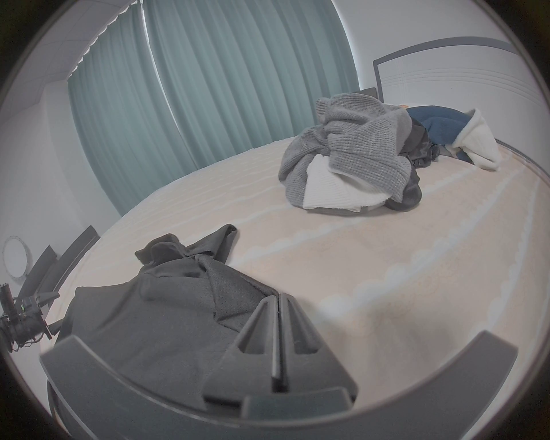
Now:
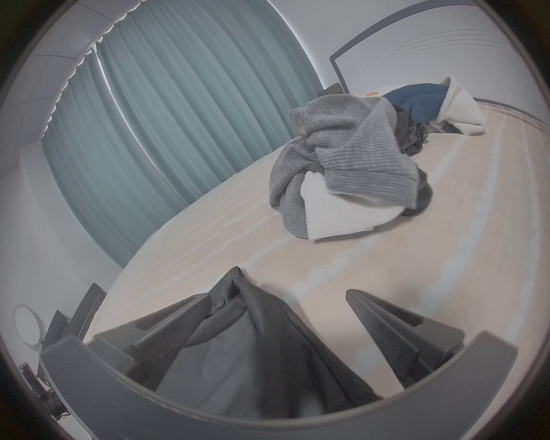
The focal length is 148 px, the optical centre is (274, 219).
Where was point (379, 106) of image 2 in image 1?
[393, 112]
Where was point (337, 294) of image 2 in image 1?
[314, 253]
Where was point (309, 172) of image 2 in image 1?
[319, 154]
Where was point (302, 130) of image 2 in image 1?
[322, 117]
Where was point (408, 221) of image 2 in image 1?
[393, 214]
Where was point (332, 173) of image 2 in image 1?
[335, 153]
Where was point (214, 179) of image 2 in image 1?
[230, 149]
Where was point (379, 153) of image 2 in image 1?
[377, 145]
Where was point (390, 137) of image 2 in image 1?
[391, 136]
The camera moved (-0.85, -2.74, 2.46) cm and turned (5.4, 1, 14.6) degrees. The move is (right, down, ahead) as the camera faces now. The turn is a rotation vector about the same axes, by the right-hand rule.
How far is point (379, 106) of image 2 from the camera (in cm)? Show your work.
In image 1: (393, 112)
Lens distortion: too large to triangulate
Depth by eye ~ 12.1 cm
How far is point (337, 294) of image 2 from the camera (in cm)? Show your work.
In image 1: (314, 253)
Lens distortion: too large to triangulate
Depth by eye ~ 10.7 cm
